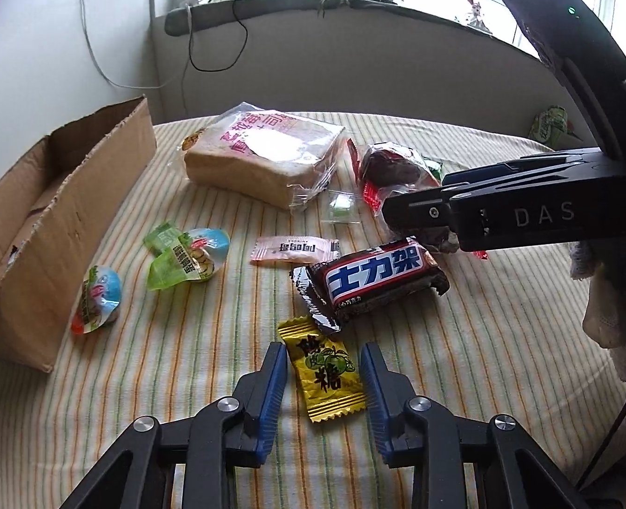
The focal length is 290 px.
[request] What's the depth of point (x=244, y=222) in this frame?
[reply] Roughly 188 mm
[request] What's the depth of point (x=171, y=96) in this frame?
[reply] Roughly 600 mm
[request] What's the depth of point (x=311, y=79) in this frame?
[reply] Roughly 615 mm
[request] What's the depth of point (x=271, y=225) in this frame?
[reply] Roughly 186 mm
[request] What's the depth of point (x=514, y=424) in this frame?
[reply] Roughly 56 mm
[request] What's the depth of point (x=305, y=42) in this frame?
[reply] Roughly 545 mm
